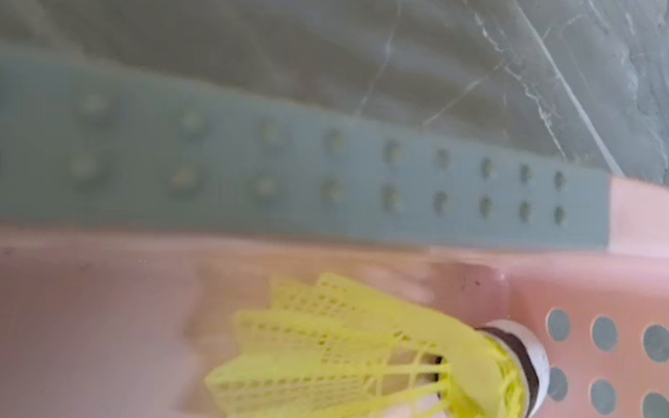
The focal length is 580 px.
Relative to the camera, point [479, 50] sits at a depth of 0.169 meters.
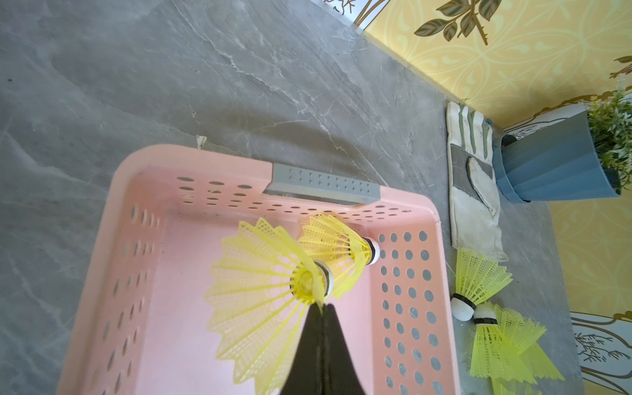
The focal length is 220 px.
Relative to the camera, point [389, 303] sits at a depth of 0.211 meters.
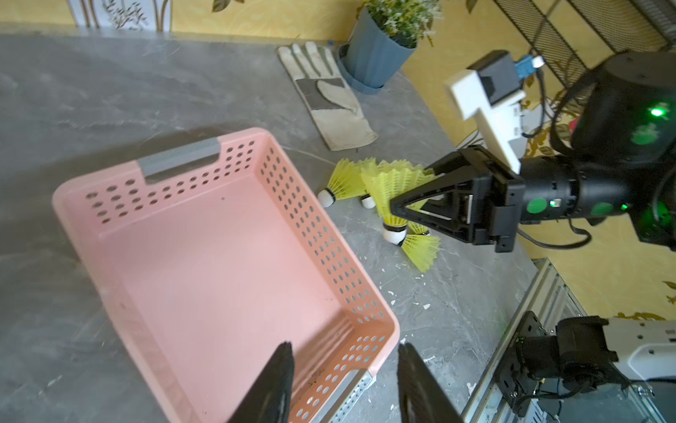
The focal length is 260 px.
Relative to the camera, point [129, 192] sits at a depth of 0.262 meters.
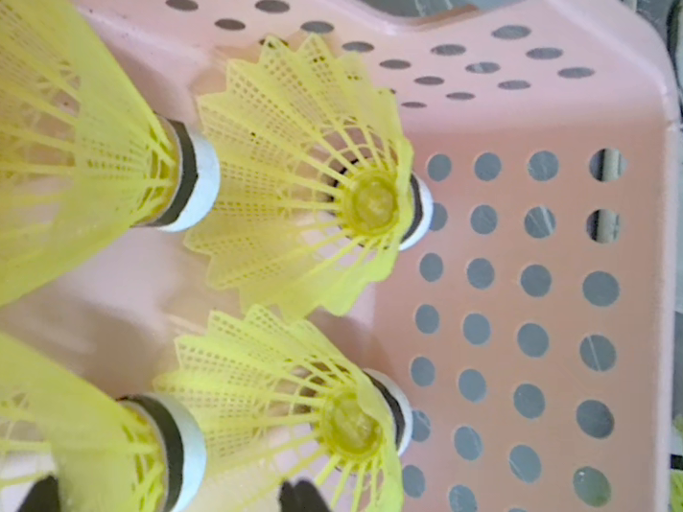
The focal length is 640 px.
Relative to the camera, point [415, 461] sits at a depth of 0.216 meters.
